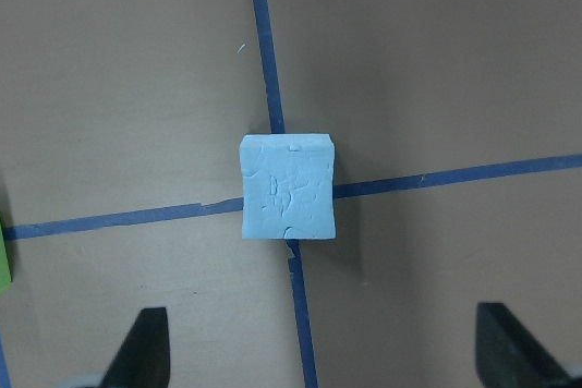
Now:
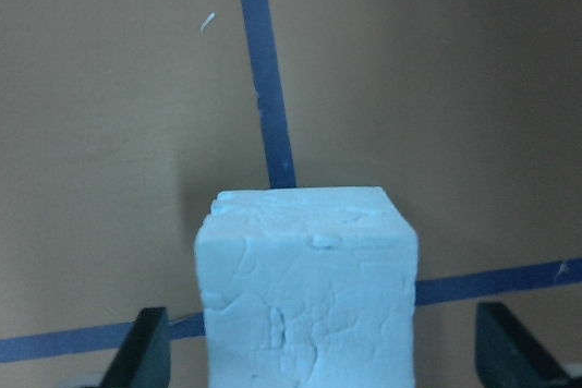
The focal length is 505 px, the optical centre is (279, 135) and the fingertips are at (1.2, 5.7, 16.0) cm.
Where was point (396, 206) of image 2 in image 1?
[332, 140]
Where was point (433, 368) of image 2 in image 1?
[356, 228]
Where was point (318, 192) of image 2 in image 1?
[296, 134]
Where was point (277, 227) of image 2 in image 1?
[274, 143]
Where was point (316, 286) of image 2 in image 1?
[291, 167]
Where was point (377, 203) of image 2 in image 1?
[323, 138]
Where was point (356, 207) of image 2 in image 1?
[312, 139]
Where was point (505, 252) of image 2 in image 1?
[393, 169]
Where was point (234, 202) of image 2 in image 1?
[254, 137]
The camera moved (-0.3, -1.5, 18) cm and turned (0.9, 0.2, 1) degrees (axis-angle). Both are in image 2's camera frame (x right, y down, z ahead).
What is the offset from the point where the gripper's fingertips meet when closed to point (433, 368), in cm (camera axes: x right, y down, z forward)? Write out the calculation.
Match in image 1: (356, 228)
Lens distortion: small
With the camera's turn undone = (356, 228) rotated by (-0.9, -0.2, -1) degrees = (356, 235)
Disparity in y = 235 - 368 = -133 px
Pixels from centre = 235 - 135 = 100 px
Depth = (focal length * move down - pixels from centre * move ahead) / disparity = (505 * (-1.5) - 100 * 18) / (-133) = (-757.5 - 1800) / (-133) = -2557.5 / (-133) = 19.2 cm
Right of the camera = (x - centre x) * depth / focal length = (433 - 279) * 19.2 / 505 = 5.9 cm
Down from the camera = (y - centre y) * depth / focal length = (368 - 135) * 19.2 / 505 = 8.9 cm
From the fingertips = (right, down, depth) - fingertips = (5.9, 8.9, 19.2) - (1.2, 5.7, 16.0) = (4.7, 3.2, 3.2) cm
Would closing now pinch that exact spot? no
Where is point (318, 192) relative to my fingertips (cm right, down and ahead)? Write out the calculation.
Match in image 1: (296, 134)
Lens distortion: small
With the camera's turn undone = (296, 134) rotated by (-0.9, -0.2, -1) degrees = (294, 142)
Disparity in y = 142 - 192 = -50 px
Pixels from centre = 142 - 135 = 7 px
Depth = (focal length * move down - pixels from centre * move ahead) / disparity = (505 * (-1.5) - 7 * 18) / (-50) = (-757.5 - 126) / (-50) = -883.5 / (-50) = 17.7 cm
Right of the camera = (x - centre x) * depth / focal length = (318 - 279) * 17.7 / 505 = 1.4 cm
Down from the camera = (y - centre y) * depth / focal length = (192 - 135) * 17.7 / 505 = 2.0 cm
From the fingertips = (right, down, depth) - fingertips = (1.4, 2.0, 17.7) - (1.2, 5.7, 16.0) = (0.2, -3.7, 1.7) cm
Would closing now pinch that exact spot? no
